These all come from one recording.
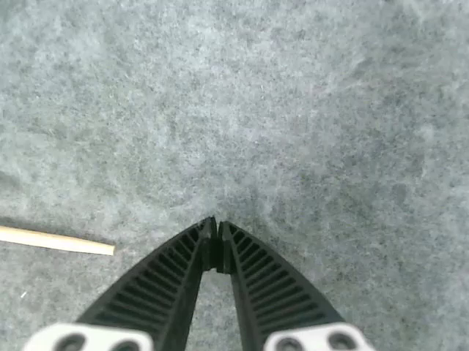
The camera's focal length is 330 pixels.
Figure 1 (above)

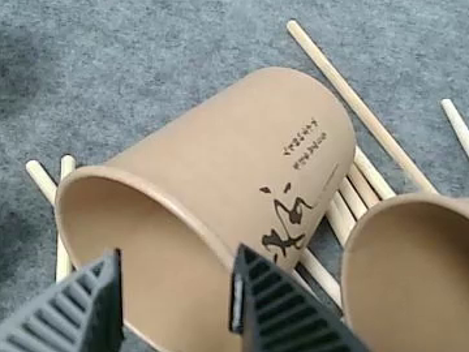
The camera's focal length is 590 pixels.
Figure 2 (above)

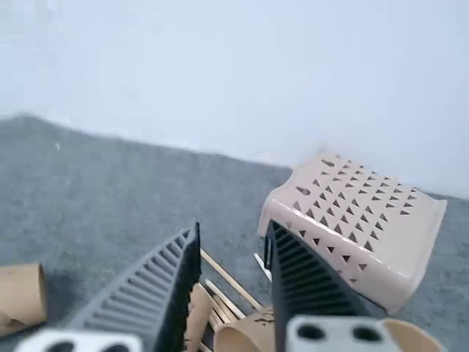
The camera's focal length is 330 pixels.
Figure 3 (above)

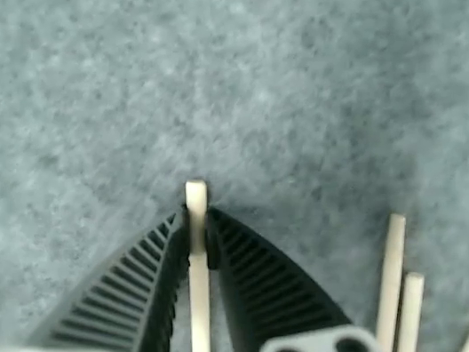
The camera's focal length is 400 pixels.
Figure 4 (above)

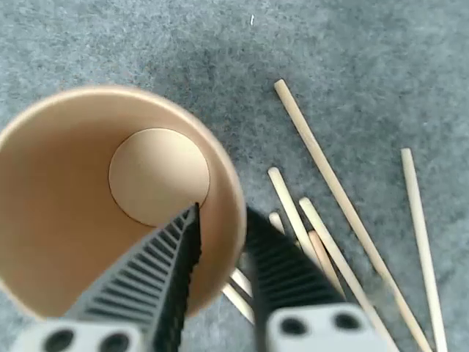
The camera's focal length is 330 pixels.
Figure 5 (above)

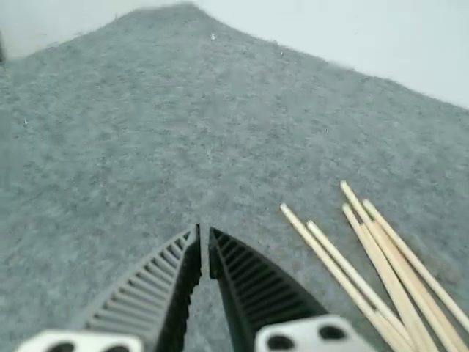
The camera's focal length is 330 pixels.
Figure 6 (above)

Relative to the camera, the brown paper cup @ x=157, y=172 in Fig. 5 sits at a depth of 0.166 metres.
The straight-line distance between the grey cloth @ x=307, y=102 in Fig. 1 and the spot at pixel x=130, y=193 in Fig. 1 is 0.084 metres.
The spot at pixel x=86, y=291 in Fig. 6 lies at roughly 0.204 metres from the camera.
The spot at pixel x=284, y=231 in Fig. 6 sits 0.239 metres from the camera.
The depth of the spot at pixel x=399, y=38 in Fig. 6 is 0.381 metres.
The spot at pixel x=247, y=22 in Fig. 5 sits 0.176 metres from the camera.
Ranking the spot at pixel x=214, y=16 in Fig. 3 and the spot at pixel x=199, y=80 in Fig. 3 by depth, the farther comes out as the spot at pixel x=199, y=80 in Fig. 3.
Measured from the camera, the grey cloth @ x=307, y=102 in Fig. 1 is 0.141 metres away.
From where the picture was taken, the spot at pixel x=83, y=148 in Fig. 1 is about 0.145 metres away.
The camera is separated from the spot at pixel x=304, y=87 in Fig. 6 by 0.361 metres.
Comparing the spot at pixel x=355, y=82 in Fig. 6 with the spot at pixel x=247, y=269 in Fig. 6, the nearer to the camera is the spot at pixel x=247, y=269 in Fig. 6.
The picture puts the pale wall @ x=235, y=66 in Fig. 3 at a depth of 0.447 metres.
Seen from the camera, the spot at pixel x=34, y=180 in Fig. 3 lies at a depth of 0.392 metres.
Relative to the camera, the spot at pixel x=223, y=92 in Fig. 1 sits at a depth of 0.143 metres.
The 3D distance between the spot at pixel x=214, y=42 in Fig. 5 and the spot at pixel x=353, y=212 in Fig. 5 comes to 0.118 metres.
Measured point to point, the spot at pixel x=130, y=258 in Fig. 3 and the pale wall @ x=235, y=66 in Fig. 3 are 0.275 metres apart.
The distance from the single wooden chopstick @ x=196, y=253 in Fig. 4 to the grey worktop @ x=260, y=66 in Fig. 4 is 0.059 metres.
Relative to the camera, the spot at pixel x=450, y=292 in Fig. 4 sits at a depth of 0.147 metres.
